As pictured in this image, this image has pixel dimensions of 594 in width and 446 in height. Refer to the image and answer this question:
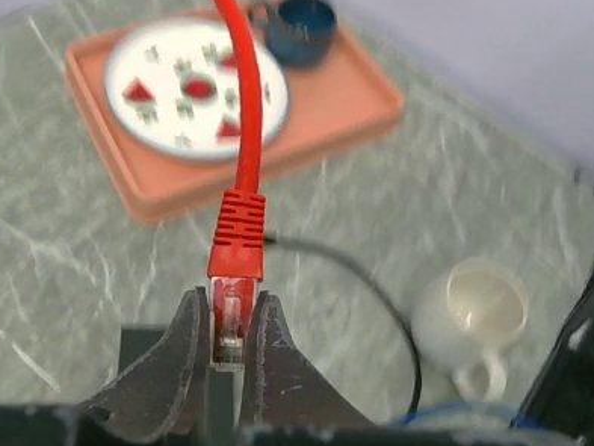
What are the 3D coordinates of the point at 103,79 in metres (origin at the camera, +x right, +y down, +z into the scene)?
(-0.211, -0.157, 0.638)

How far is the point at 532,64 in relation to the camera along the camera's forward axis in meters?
0.76

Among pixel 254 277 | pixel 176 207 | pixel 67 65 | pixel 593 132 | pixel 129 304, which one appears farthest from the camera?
pixel 593 132

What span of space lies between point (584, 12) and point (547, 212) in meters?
0.23

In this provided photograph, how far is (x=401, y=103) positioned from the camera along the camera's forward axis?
71.3 cm

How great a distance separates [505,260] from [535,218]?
8.1 centimetres

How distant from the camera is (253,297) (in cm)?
14.0

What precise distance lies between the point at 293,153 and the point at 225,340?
54.6cm

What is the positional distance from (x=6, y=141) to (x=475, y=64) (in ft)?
1.95

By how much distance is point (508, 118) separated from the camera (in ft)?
2.73

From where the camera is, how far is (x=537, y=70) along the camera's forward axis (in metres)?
0.77

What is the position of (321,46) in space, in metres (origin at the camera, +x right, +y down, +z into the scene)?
(0.028, -0.210, 0.709)

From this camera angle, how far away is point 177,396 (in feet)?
0.27

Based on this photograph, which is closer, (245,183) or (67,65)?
(245,183)

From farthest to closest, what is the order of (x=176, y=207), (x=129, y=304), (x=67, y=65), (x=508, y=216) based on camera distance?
(x=508, y=216), (x=67, y=65), (x=176, y=207), (x=129, y=304)

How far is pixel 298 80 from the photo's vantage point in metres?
0.73

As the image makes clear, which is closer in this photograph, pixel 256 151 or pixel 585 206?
pixel 256 151

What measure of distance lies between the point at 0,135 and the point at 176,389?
0.62 metres

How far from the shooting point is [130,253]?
577 millimetres

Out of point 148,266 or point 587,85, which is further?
point 587,85

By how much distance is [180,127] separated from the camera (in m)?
0.63

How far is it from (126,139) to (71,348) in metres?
0.23

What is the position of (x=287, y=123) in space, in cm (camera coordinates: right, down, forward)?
(-1.1, -11.5, 69.0)
